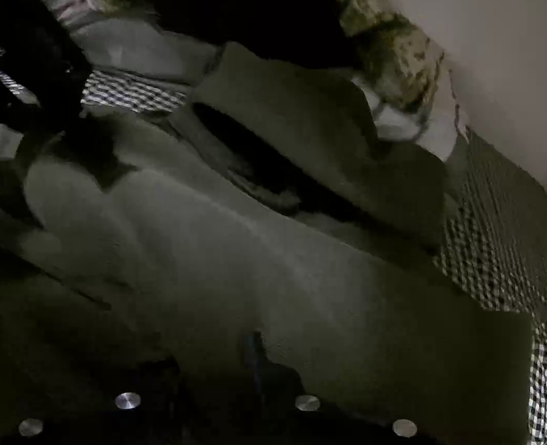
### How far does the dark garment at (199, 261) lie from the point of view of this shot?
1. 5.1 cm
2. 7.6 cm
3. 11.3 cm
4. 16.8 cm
4

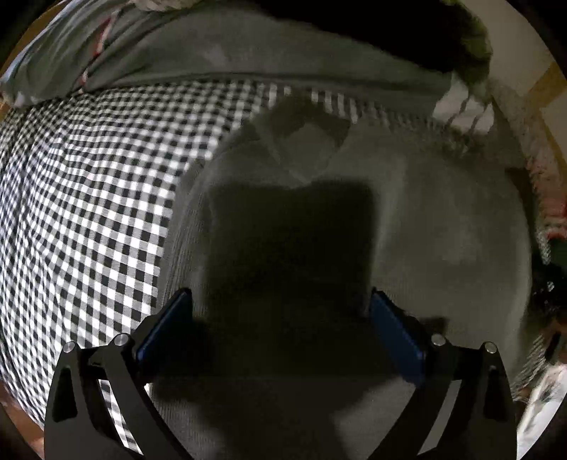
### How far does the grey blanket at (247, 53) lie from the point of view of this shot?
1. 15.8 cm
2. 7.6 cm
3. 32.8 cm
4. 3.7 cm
1

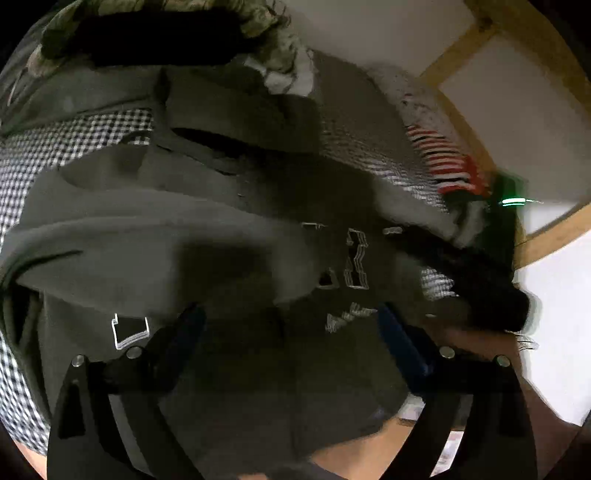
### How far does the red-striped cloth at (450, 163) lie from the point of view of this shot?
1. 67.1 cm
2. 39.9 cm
1

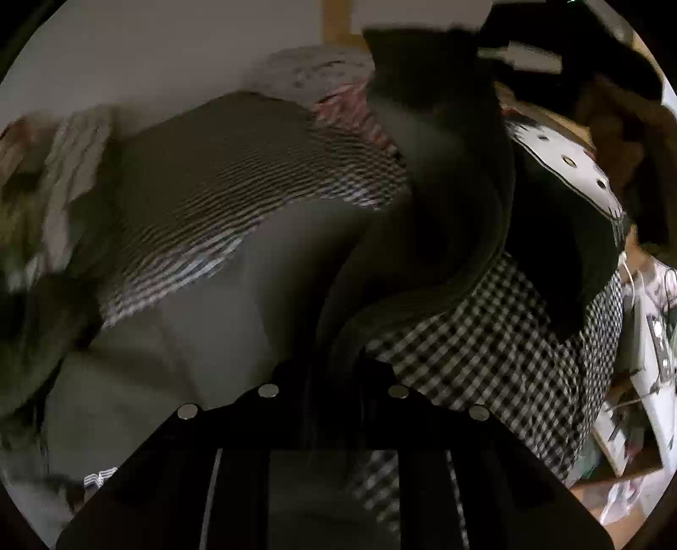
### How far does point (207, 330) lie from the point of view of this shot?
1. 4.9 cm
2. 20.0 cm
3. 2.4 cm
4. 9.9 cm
2

